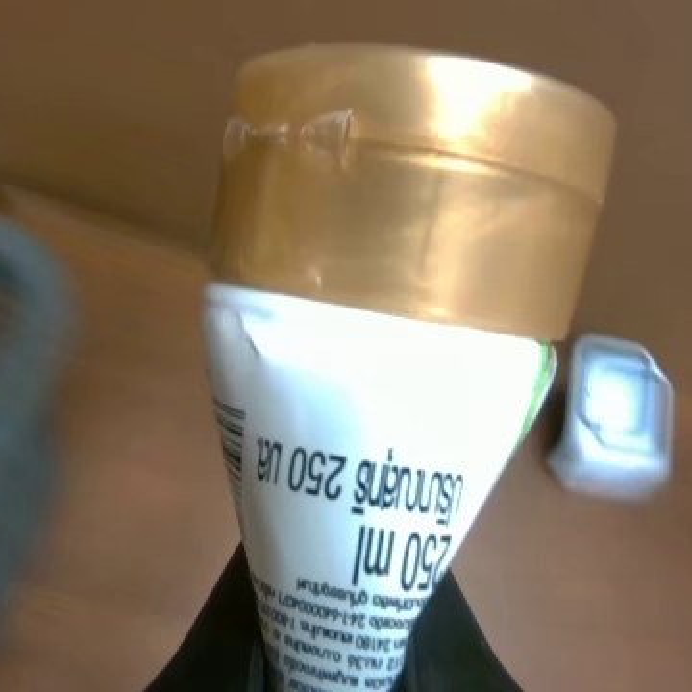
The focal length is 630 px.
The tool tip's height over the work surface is 47.5 cm.
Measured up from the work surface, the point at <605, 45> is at 34.0 cm.
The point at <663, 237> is 18.8 cm above the work surface.
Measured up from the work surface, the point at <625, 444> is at 6.3 cm.
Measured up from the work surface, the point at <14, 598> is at 0.0 cm.
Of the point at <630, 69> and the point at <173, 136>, the point at <173, 136> is lower.
